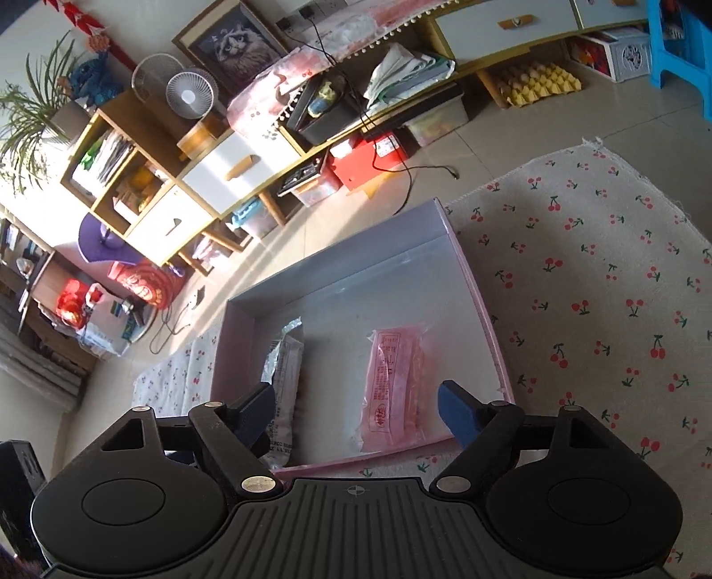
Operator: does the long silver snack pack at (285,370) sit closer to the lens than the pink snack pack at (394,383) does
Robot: No.
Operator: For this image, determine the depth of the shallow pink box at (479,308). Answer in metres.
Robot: Around 0.213m.
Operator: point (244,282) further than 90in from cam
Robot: No.
